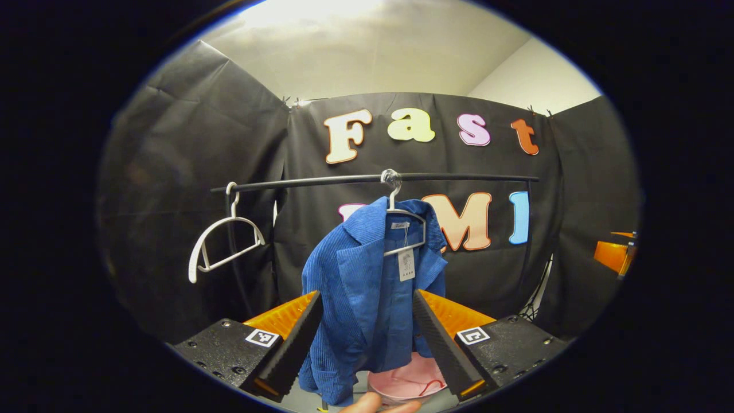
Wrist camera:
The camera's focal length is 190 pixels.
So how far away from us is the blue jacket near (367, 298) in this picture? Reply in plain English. The camera is separated from the blue jacket near (367, 298) by 25.4 cm.
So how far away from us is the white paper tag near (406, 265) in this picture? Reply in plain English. The camera is separated from the white paper tag near (406, 265) by 40.0 cm.
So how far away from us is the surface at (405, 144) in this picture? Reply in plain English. The camera is separated from the surface at (405, 144) by 82.6 cm.
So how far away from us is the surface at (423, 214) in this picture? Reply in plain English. The camera is separated from the surface at (423, 214) by 41.4 cm.
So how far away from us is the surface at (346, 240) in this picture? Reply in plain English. The camera is separated from the surface at (346, 240) by 26.2 cm.
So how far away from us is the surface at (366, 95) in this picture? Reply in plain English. The camera is separated from the surface at (366, 95) by 90.5 cm.
